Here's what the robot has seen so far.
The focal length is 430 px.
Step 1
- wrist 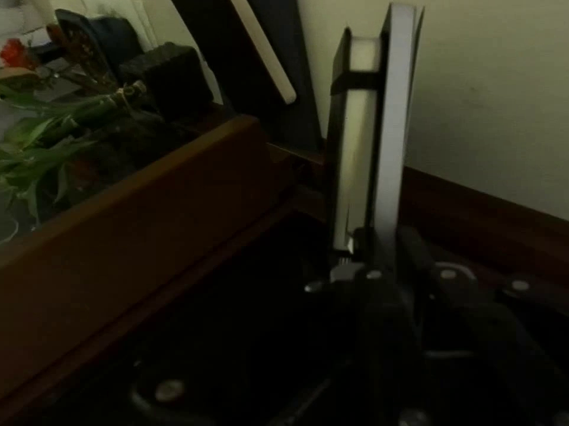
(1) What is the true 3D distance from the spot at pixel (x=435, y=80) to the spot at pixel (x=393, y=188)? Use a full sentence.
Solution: The direct distance between the spot at pixel (x=435, y=80) and the spot at pixel (x=393, y=188) works out to 15.5 cm.
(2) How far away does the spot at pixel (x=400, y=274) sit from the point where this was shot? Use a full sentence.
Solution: The spot at pixel (x=400, y=274) is at a depth of 15.2 cm.
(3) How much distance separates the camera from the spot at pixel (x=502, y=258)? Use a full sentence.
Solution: Seen from the camera, the spot at pixel (x=502, y=258) lies at a depth of 29.9 cm.
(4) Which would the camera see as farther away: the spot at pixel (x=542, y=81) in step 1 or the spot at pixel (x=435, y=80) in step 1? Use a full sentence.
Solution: Depth comparison of the spot at pixel (x=542, y=81) in step 1 and the spot at pixel (x=435, y=80) in step 1: the farther is the spot at pixel (x=435, y=80) in step 1.
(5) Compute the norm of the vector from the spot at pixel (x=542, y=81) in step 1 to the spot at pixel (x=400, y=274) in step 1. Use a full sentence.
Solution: The actual distance between the spot at pixel (x=542, y=81) in step 1 and the spot at pixel (x=400, y=274) in step 1 is close to 15.7 cm.
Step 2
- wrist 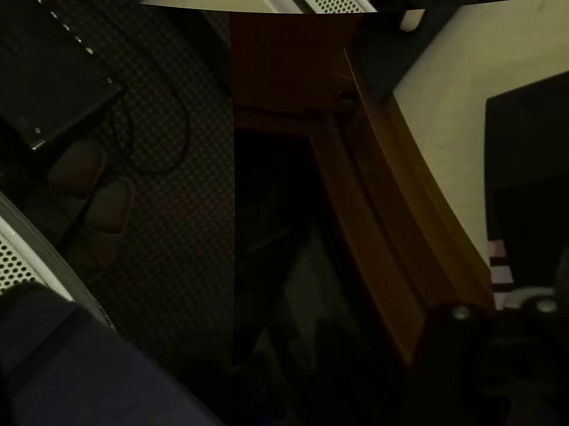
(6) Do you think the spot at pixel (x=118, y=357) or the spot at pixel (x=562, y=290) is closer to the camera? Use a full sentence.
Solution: Looking at the spot at pixel (x=118, y=357) and the spot at pixel (x=562, y=290), what sits nearer the lens is the spot at pixel (x=118, y=357).
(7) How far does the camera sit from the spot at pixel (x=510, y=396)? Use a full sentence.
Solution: The image puts the spot at pixel (x=510, y=396) at a depth of 8.2 cm.
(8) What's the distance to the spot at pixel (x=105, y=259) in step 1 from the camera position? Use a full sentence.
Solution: The z-distance from the camera to the spot at pixel (x=105, y=259) in step 1 is 34.8 cm.
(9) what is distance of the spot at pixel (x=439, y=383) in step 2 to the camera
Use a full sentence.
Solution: The distance from the camera to the spot at pixel (x=439, y=383) in step 2 is 8.5 cm.
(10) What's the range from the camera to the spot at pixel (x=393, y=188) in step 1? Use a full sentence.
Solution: The z-distance from the camera to the spot at pixel (x=393, y=188) in step 1 is 16.2 cm.
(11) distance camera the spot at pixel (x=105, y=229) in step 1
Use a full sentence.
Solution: The spot at pixel (x=105, y=229) in step 1 sits 33.8 cm from the camera.
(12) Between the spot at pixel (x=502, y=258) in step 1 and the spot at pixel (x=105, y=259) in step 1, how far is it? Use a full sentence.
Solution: The direct distance between the spot at pixel (x=105, y=259) in step 1 and the spot at pixel (x=502, y=258) in step 1 works out to 29.7 cm.
